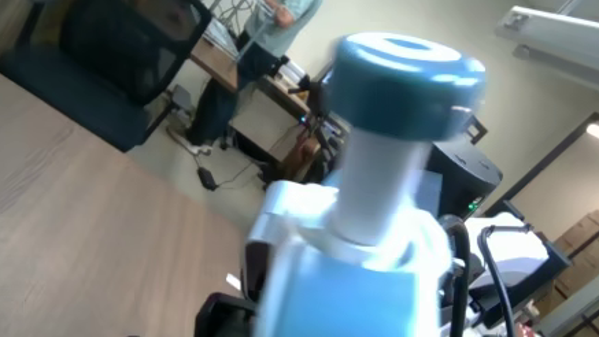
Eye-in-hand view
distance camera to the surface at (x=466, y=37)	373.1 cm
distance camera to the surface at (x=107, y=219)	68.1 cm
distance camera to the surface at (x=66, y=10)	186.6 cm
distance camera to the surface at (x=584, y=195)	397.7 cm
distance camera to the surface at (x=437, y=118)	9.7 cm
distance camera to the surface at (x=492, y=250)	34.2 cm
